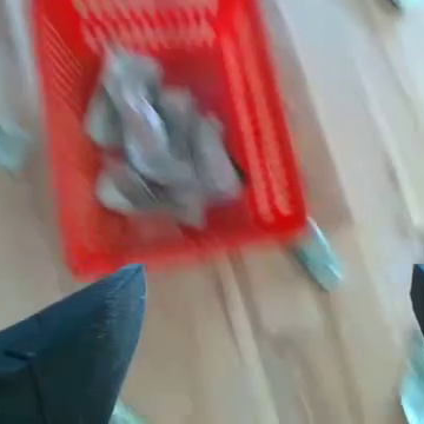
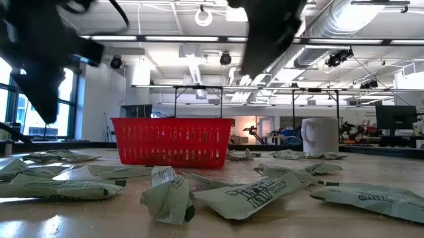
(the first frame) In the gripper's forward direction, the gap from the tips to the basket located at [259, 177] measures 12.4 cm.
